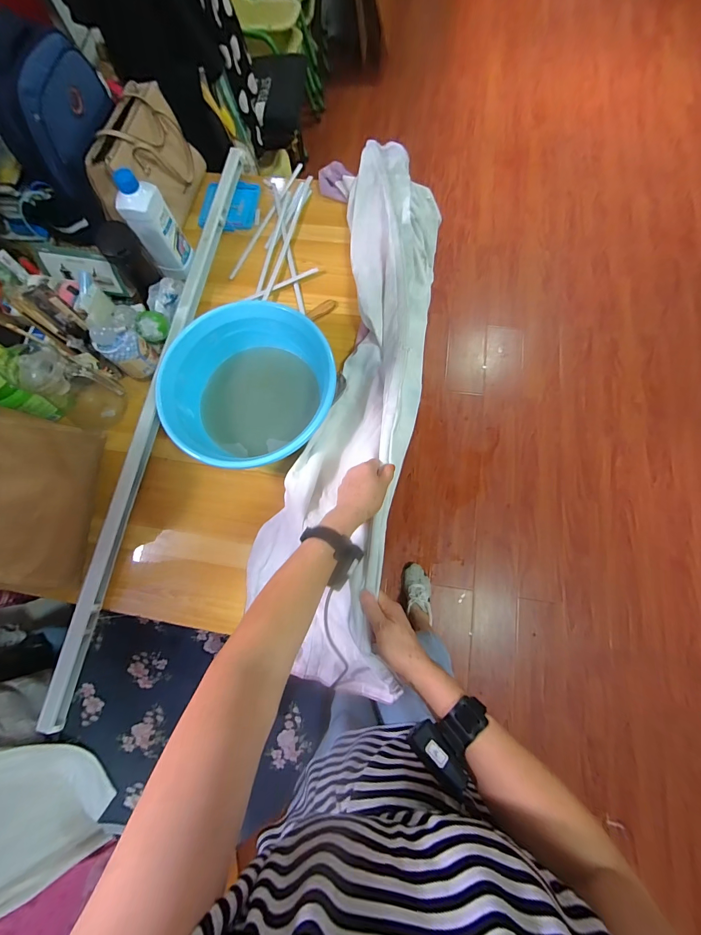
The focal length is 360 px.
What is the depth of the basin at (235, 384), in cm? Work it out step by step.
Opposite edges: (155, 384), (336, 384)
Real size ~ 38.2 cm
Size in pixels = 336 - 155 = 181 px
Distance from the camera = focal length * real size / size in pixels = 360 * 38.2 / 181 = 76.0 cm
